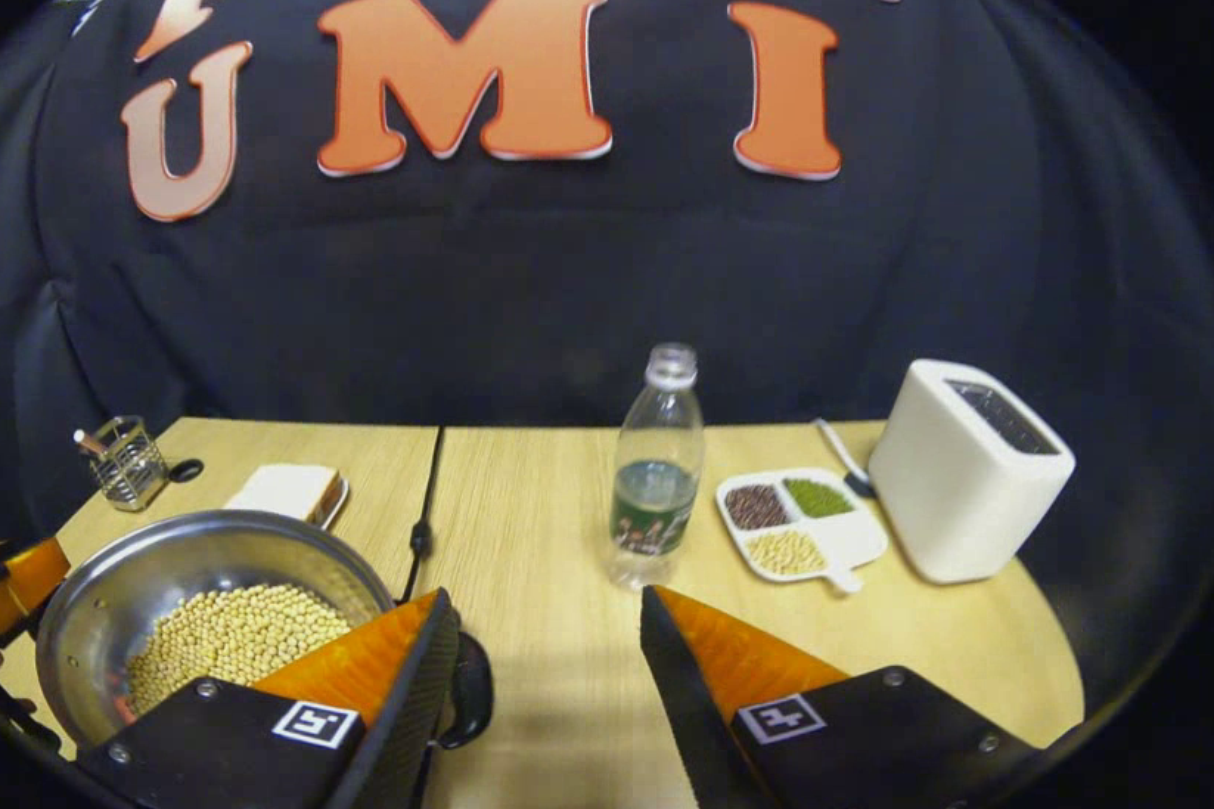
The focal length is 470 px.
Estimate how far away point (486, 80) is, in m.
0.397
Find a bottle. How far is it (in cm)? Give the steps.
Position in the image: (660, 437)
Endpoints: (616, 462), (700, 469)
Size in the image = √((700 − 616)² + (469 − 462)²) = 84 px
Actual size ≈ 5.6 cm
Distance from the camera = focal length × actual size / size in the image = 470 × 5.6 / 84 = 31.3 cm
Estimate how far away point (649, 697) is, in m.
0.259
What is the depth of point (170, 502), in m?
0.410
